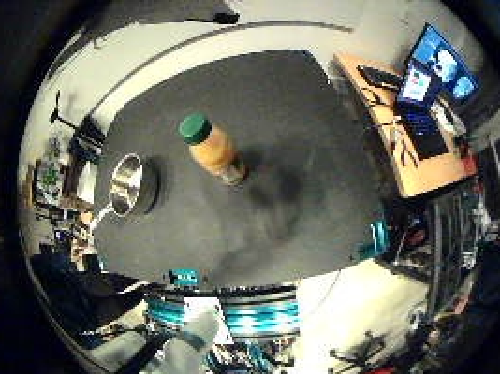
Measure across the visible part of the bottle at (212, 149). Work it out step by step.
Physical size ≈ 6.3 cm
Edges: (199, 163), (227, 135)
Size in the image = √((227 - 199)² + (163 - 135)²) = 40 px
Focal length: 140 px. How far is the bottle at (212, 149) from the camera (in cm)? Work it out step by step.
Depth = focal length · physical size / size in the image = 140 · 6.3 / 40 = 22.1 cm
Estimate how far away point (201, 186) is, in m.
0.363
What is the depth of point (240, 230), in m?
0.327
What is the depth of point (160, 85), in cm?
53.3
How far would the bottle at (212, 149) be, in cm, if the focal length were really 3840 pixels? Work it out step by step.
Depth = focal length · physical size / size in the image = 3840 · 6.3 / 40 = 604.8 cm
